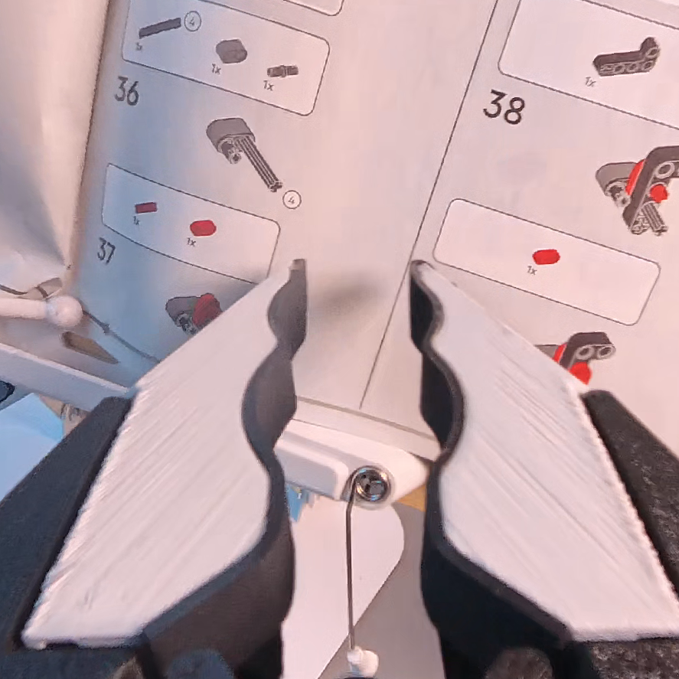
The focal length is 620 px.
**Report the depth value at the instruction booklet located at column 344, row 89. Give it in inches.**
Estimated at 6.0 in.

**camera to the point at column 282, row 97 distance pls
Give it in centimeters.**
Estimated at 15.5 cm.

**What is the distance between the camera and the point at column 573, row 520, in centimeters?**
I'd estimate 7.4 cm.

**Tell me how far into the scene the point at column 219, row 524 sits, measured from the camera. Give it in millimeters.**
It's about 75 mm away.

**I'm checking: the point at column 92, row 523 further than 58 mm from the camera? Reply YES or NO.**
YES

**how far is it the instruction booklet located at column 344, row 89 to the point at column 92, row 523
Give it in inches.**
They're about 4.7 in apart.

